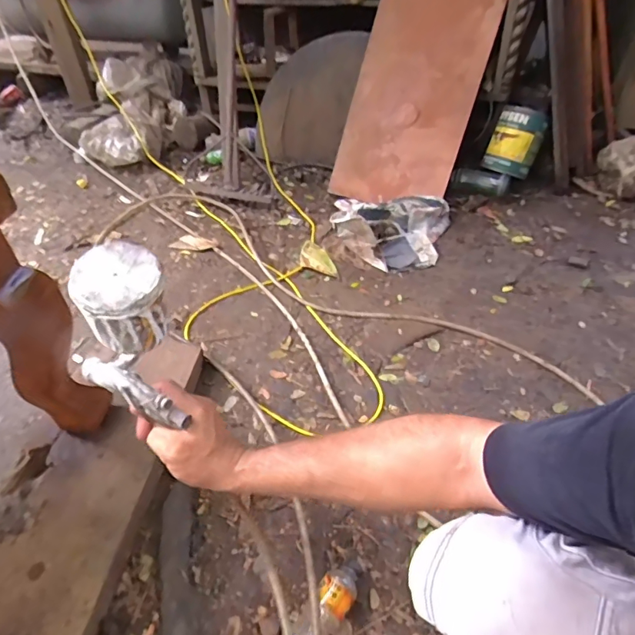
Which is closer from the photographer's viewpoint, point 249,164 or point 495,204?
point 495,204

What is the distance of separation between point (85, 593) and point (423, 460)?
1.881ft

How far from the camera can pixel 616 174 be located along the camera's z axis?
154.4 cm

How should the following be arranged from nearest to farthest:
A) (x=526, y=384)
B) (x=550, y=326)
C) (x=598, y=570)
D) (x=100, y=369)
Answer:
1. (x=598, y=570)
2. (x=100, y=369)
3. (x=526, y=384)
4. (x=550, y=326)

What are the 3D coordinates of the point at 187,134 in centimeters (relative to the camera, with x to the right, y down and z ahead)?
(-53.6, -75.5, 188.6)

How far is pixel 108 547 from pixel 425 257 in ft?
3.53

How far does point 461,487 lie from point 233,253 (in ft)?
3.72

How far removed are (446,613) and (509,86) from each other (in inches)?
69.49

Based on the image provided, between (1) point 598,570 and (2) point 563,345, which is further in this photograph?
(2) point 563,345

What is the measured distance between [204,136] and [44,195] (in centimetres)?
67.5

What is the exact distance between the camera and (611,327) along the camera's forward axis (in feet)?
3.87

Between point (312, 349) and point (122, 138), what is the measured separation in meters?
1.29

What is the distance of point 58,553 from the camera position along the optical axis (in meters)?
0.71

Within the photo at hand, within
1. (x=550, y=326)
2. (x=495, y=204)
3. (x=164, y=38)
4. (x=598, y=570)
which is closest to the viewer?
(x=598, y=570)

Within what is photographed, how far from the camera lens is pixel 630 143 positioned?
60.42 inches

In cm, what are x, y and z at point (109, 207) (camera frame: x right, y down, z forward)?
(-75.7, -39.9, 167.0)

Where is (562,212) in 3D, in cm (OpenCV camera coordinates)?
(82.2, -35.2, 154.0)

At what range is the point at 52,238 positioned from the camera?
5.035ft

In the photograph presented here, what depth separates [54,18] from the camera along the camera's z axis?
1991 millimetres

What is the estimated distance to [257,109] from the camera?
183.6cm

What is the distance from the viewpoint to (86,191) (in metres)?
1.77

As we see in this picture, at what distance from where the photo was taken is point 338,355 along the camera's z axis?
112.1 cm
